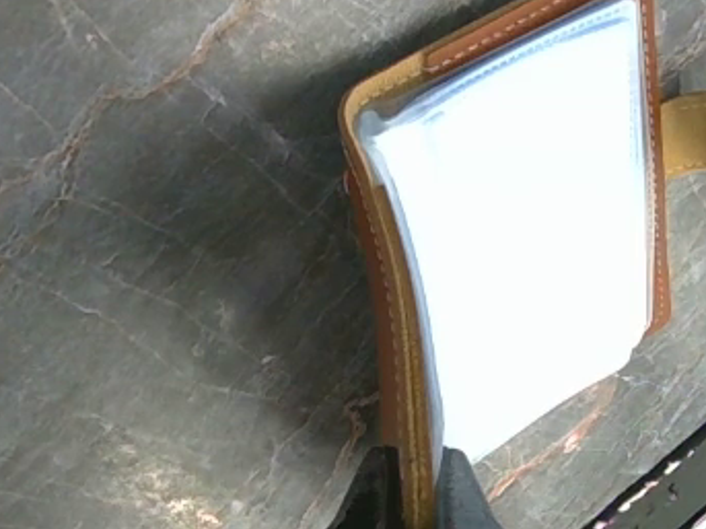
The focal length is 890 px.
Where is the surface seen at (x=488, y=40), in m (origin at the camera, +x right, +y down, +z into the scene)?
(0.026, -0.042, 0.171)

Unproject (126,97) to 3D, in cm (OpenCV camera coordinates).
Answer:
(-3.6, -2.6, 14.9)

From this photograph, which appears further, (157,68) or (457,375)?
(457,375)

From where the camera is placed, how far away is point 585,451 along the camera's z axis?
0.857 ft

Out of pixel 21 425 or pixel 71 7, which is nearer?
pixel 71 7

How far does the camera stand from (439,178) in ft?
0.568

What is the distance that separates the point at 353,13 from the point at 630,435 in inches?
6.68

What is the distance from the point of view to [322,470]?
0.209 m

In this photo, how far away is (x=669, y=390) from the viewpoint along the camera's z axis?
27.0 cm

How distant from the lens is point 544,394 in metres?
0.218

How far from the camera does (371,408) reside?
0.208m

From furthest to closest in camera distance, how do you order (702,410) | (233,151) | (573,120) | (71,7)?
1. (702,410)
2. (573,120)
3. (233,151)
4. (71,7)

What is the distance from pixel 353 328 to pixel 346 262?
1.7 cm

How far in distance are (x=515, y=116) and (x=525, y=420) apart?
8.1cm

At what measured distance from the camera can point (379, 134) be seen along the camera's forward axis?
0.536ft

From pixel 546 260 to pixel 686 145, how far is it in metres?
0.049

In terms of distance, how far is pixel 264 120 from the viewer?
162 mm

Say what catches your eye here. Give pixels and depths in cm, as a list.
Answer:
- brown card holder (513,243): 19.1 cm
